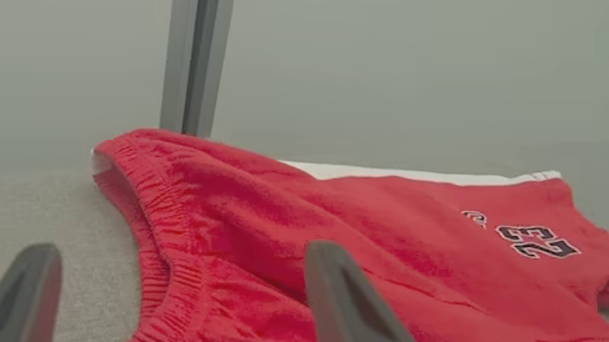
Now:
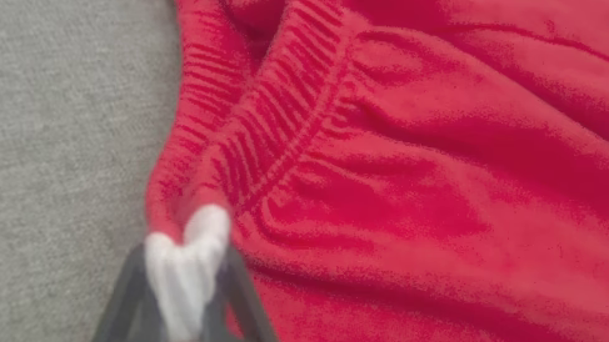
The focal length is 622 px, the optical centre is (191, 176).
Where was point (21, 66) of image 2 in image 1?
hidden
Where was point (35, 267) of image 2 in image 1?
out of view
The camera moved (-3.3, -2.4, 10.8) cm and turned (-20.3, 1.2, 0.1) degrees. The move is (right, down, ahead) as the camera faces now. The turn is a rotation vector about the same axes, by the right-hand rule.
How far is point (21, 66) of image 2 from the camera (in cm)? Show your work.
In image 1: hidden, so can't triangulate
Estimated depth ≈ 15.4 cm
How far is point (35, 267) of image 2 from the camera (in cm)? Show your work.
In image 1: out of view, so can't triangulate
Estimated depth ≈ 11.3 cm
